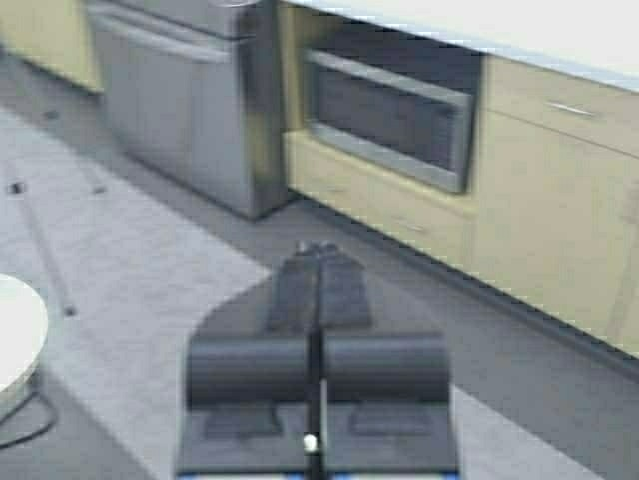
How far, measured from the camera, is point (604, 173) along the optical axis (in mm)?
1499

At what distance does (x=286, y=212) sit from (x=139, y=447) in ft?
3.19

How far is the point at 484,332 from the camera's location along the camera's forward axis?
1.78 metres

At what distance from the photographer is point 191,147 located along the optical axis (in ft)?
7.26

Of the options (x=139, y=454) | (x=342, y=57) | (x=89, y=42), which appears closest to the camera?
(x=139, y=454)

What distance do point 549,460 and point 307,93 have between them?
127.2cm

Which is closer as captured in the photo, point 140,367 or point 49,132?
point 140,367

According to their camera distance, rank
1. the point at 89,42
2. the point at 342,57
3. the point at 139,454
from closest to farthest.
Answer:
the point at 139,454, the point at 342,57, the point at 89,42

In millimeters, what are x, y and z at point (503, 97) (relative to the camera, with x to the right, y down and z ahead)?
(385, -314, 1579)

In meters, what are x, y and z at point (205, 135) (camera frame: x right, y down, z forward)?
(-0.473, -0.296, 2.125)

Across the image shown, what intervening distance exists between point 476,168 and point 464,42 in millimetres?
344

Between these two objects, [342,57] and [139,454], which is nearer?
[139,454]

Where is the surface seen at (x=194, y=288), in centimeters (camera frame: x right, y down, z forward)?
(-46.5, 19.4, 193.9)

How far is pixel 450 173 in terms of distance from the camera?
1819 mm

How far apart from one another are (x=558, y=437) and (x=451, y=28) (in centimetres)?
102.6

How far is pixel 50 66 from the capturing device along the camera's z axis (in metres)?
2.86

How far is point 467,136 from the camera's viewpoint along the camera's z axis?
1737 millimetres

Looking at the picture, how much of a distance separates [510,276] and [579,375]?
326 millimetres

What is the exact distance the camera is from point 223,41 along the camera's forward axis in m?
1.87

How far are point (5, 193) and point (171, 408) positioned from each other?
50.13 inches

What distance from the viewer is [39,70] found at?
3291 millimetres

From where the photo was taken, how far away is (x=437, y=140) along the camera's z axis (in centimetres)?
179.8
